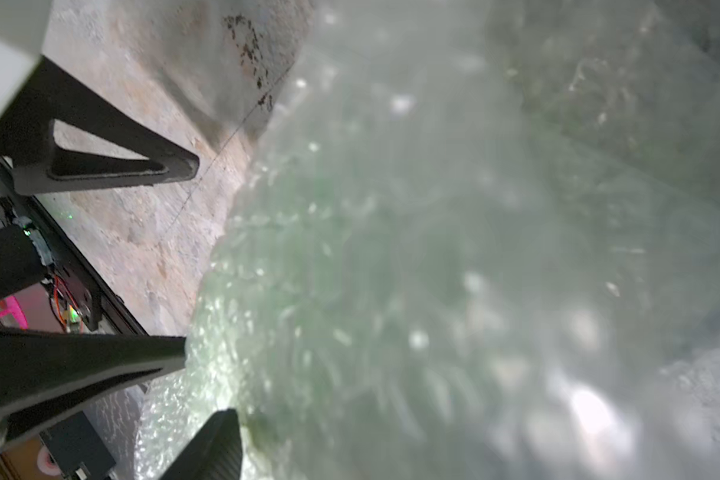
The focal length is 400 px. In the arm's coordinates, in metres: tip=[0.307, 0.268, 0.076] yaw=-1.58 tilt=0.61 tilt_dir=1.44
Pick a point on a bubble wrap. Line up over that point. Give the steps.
Bubble wrap: at (464, 428)
Where the gripper would land: (455, 287)
Error right in the image ≈ 0.021 m
Error up in the image ≈ -0.008 m
Image right, in the arm's axes = (cos(yaw), sin(yaw)) = (cos(-1.58), sin(-1.58)) = (-0.009, -1.000)
Image up, in the arm's axes = (-sin(yaw), cos(yaw)) = (1.000, -0.009)
Move = error right * image right + error up * image up = 0.021 * (-0.009, -1.000) + (-0.008) * (1.000, -0.009) = (-0.008, -0.021) m
Goal = tip + move = (0.307, 0.268) + (-0.008, -0.021) = (0.299, 0.247) m
Length of the move = sqrt((-0.008)^2 + (-0.021)^2) = 0.022 m
Lined up already (within 0.02 m)? 0.022 >= 0.02, so no
